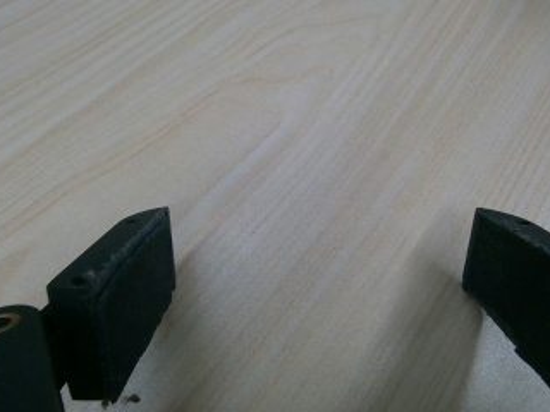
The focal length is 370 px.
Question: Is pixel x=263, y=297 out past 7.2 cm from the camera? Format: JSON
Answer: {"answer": true}

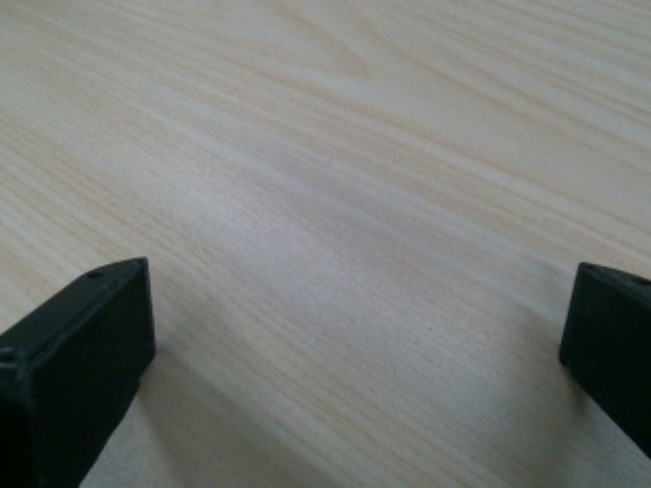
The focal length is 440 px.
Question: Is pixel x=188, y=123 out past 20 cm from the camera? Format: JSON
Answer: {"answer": false}

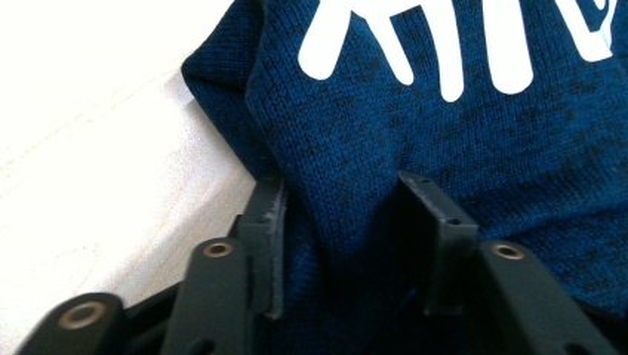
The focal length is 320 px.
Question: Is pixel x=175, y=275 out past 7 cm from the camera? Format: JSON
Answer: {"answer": true}

